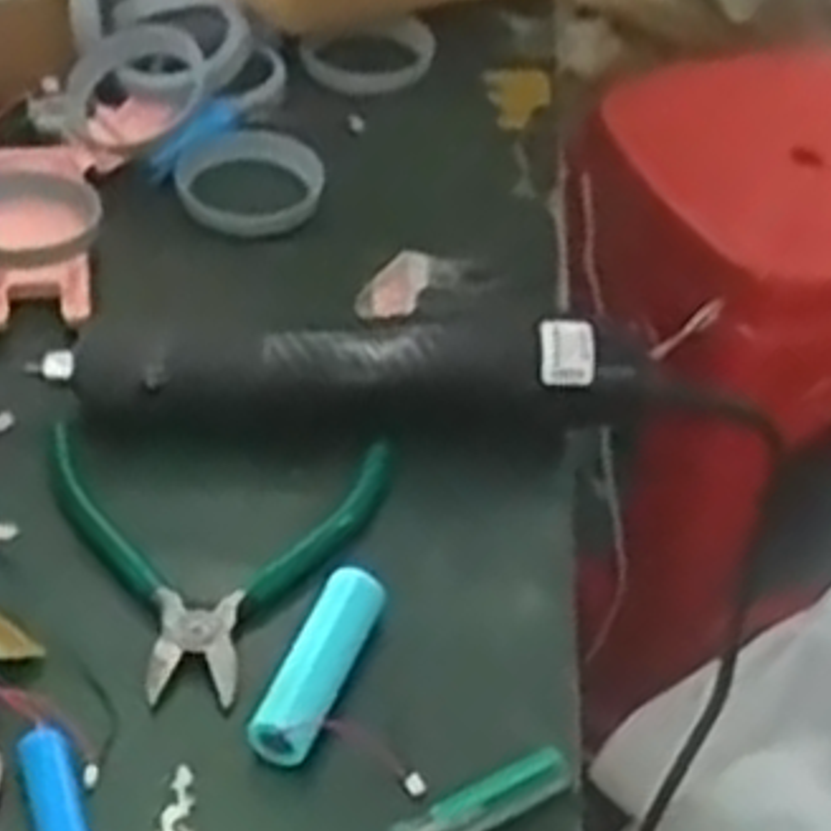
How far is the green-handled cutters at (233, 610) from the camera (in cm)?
53.6
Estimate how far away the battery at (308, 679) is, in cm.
50.9
